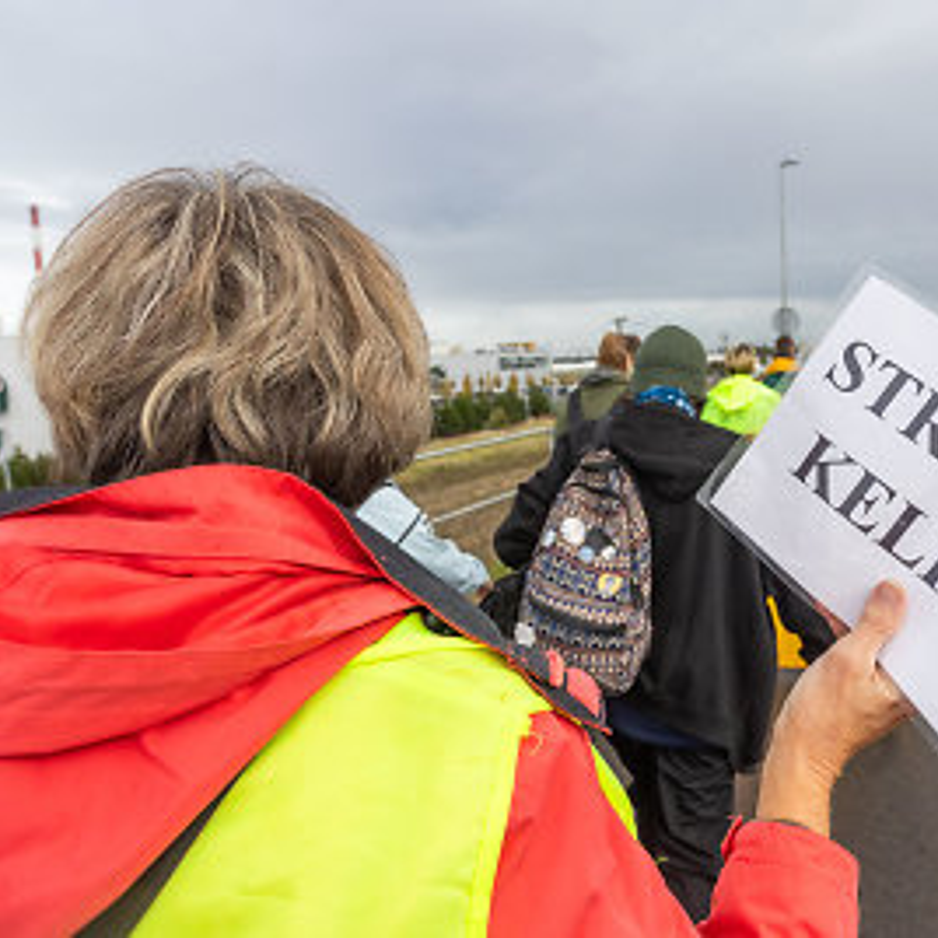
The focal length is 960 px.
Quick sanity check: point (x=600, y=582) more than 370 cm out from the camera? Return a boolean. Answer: false
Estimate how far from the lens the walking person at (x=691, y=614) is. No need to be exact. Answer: 199 cm
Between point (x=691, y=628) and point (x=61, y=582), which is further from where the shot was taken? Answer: point (x=691, y=628)
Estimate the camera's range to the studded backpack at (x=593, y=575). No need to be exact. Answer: 185 cm
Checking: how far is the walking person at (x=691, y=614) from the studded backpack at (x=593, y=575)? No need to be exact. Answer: 26 cm
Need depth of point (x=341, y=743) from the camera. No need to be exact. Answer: 70 cm
